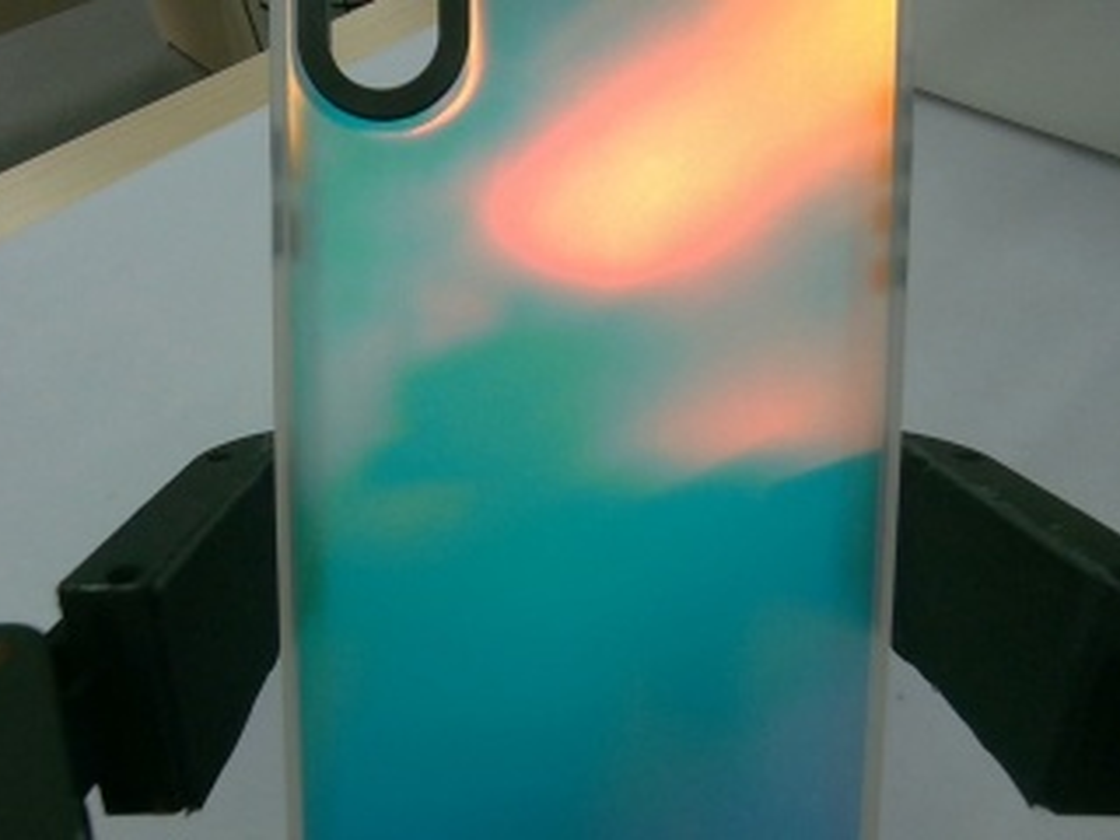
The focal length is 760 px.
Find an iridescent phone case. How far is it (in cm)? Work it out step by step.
Location: (586, 278)
Endpoints: (278, 420), (890, 420)
Apparent size = 890 - 278 = 612 px
True size ≈ 6.2 cm
Distance from the camera = focal length · true size / apparent size = 760 · 6.2 / 612 = 7.7 cm
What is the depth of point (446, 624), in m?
0.079
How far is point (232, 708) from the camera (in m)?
0.079
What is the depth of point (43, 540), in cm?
21.9
